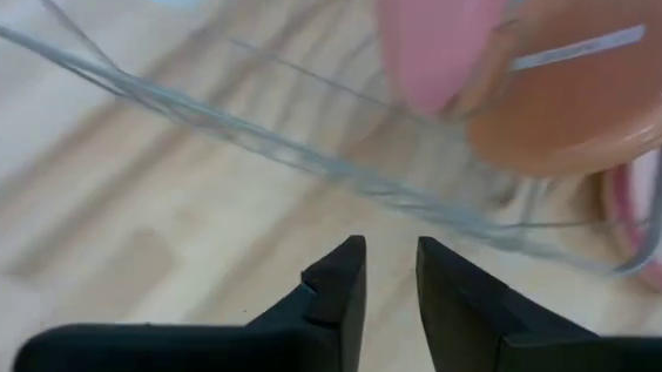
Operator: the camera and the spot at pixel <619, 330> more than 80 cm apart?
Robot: no
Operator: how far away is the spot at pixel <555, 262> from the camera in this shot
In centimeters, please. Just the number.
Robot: 34.3
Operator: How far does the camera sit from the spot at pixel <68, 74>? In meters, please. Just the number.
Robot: 0.293
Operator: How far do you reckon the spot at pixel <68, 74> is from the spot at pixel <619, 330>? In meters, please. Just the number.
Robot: 0.521
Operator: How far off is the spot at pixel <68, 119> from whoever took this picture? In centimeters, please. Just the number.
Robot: 28.6
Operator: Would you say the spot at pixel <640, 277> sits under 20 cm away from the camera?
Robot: no
